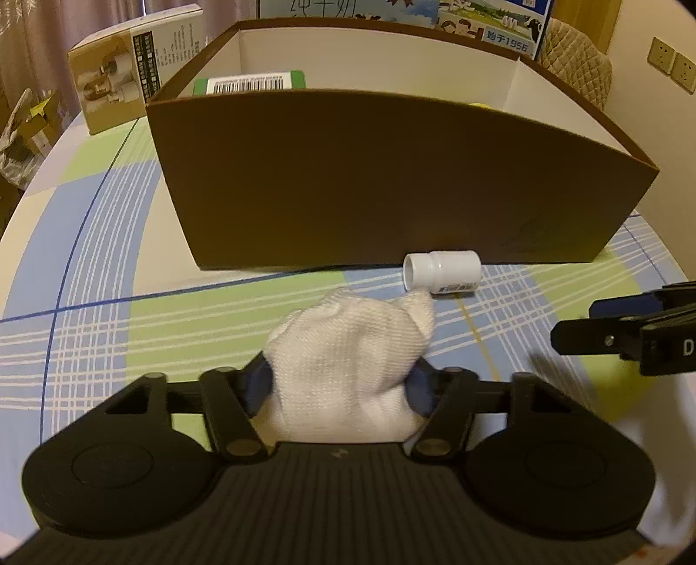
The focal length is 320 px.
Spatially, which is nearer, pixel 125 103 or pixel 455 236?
pixel 455 236

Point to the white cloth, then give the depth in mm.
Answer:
(348, 347), 117 mm

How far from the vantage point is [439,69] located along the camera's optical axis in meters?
0.313

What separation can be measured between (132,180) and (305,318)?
0.253 metres

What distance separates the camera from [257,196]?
15.8 cm

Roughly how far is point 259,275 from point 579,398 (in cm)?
23.3

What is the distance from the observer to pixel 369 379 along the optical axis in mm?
118

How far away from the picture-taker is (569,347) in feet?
0.445

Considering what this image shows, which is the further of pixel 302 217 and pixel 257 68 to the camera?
pixel 257 68

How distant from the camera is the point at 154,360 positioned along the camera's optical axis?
0.536ft

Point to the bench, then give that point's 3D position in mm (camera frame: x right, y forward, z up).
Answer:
(87, 304), at (-178, 178, -20)

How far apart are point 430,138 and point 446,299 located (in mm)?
109

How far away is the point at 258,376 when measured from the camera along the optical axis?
10.7cm

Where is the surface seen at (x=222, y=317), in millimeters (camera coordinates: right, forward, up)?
(-70, 186, -25)

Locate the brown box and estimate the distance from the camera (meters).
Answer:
(391, 174), 0.153 meters

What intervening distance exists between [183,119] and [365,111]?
7.9 centimetres

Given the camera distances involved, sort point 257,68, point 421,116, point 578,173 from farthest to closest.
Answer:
point 257,68 → point 578,173 → point 421,116

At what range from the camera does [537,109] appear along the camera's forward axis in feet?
0.941

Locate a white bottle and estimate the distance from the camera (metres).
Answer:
(441, 272), 0.190 metres

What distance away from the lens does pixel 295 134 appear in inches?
5.19

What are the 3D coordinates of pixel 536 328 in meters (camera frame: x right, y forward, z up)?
(0.138, 0.195, -0.036)
